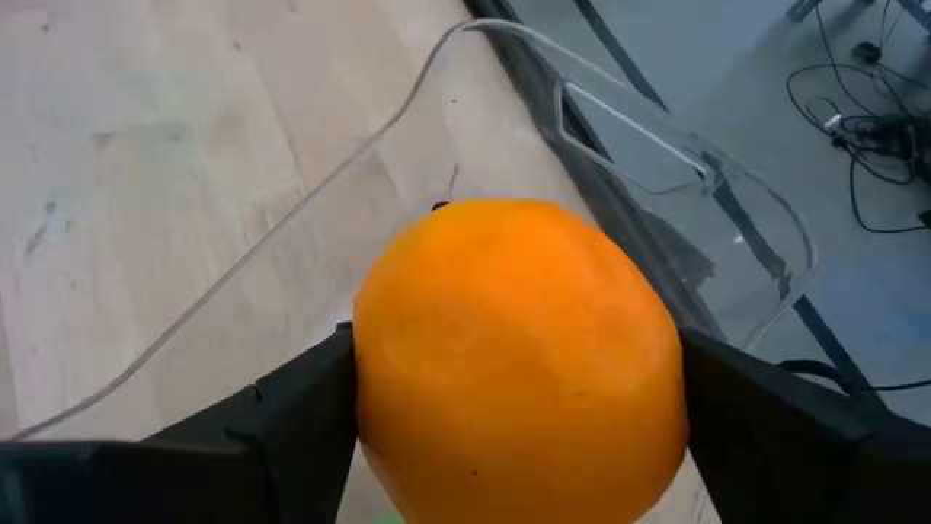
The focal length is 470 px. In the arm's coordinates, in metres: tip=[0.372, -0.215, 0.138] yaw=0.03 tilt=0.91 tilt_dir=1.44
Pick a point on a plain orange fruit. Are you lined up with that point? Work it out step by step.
Plain orange fruit: pixel (520, 361)
Where the gripper would land, going straight down: (513, 342)
Offset right in the image ≈ -0.007 m
Offset up in the image ≈ -0.014 m
Image right, in the arm's axes = (cos(yaw), sin(yaw)) = (cos(0.03), sin(0.03)) = (1.000, 0.030)
Image up, in the arm's axes = (-sin(yaw), cos(yaw)) = (-0.030, 1.000)
Move = offset right · image right + offset up · image up = -0.007 · (1.000, 0.030) + (-0.014) · (-0.030, 1.000) = (-0.007, -0.014) m
New position = tip + move = (0.372, -0.215) + (-0.007, -0.014) = (0.365, -0.229) m
Length of the move = √((-0.007)² + (-0.014)²) = 0.016 m
Lined up (within 0.02 m)? 0.016 < 0.02, so yes
